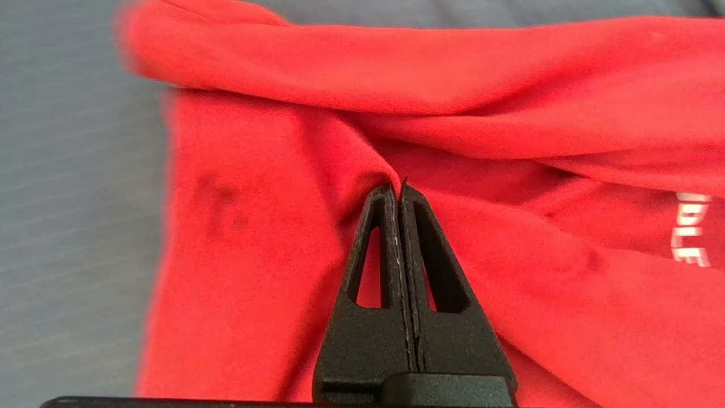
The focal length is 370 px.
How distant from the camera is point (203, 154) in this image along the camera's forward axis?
130 mm

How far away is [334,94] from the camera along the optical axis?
5.04 inches

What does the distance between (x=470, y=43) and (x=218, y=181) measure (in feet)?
0.356

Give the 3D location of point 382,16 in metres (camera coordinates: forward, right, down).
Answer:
(0.160, 0.008, -0.084)

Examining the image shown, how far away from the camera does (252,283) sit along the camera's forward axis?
0.129 metres

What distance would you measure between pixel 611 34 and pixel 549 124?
0.050 meters

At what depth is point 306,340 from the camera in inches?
4.96

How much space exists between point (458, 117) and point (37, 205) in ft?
0.544

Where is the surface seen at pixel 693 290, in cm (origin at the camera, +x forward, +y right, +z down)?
(14.1, 12.8, 3.3)

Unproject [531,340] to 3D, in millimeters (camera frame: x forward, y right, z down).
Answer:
(133, 61, 49)

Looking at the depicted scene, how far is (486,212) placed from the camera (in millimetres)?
136

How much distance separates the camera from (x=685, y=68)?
0.153 m

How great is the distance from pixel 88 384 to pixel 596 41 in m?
0.237

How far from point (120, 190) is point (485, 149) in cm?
14.3

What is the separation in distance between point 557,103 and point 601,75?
0.085 ft

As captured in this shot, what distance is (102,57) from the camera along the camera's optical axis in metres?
0.150

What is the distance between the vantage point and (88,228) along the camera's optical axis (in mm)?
142

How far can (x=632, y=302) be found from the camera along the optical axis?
0.455 ft
